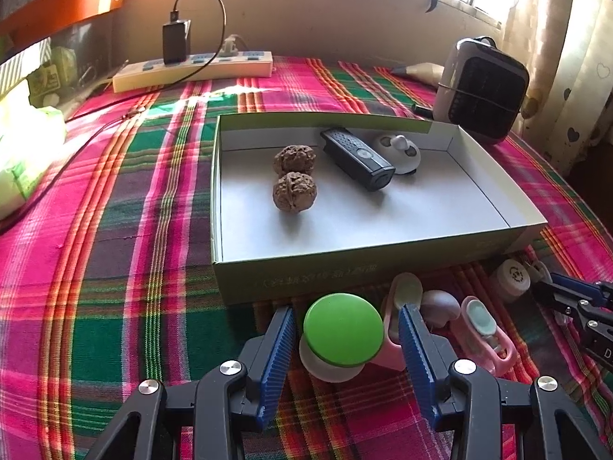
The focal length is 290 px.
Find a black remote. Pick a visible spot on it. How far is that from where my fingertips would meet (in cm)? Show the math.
Where the fingertips would meet: pixel (345, 314), depth ≈ 13.1 cm
Black remote: pixel (358, 158), depth ≈ 20.8 cm
Forward = object depth − fingertip depth = 20.8 − 13.1 = 7.7 cm
Right of the fingertips ≈ 1.0 cm
Down from the fingertips ≈ -9.5 cm
Straight-line distance = √(forward² + right² + down²) = √(7.7² + 1.0² + (-9.5)²) = 12.3 cm
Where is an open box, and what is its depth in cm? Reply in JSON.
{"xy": [346, 276], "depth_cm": 14.8}
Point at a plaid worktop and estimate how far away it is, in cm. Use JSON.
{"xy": [114, 276], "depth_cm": 12.8}
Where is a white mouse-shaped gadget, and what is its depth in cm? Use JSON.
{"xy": [399, 153], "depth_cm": 23.8}
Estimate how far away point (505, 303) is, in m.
0.177
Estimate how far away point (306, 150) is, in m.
0.193
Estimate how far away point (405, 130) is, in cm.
26.2
